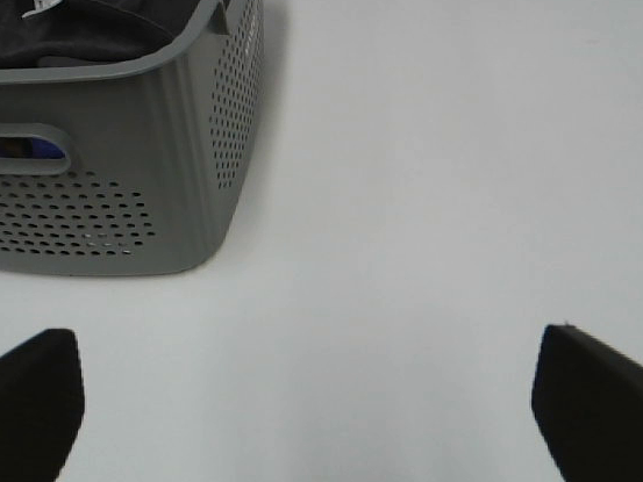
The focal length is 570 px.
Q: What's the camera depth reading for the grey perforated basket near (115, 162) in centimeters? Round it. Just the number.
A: 32
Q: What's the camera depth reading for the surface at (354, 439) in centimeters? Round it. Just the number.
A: 36
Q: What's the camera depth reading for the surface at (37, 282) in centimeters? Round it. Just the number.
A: 42
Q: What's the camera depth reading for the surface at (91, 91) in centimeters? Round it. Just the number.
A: 27
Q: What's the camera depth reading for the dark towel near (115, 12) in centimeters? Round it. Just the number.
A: 43
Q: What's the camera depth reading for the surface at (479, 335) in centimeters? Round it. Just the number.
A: 40
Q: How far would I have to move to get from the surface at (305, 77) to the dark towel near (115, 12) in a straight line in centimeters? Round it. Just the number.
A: 20
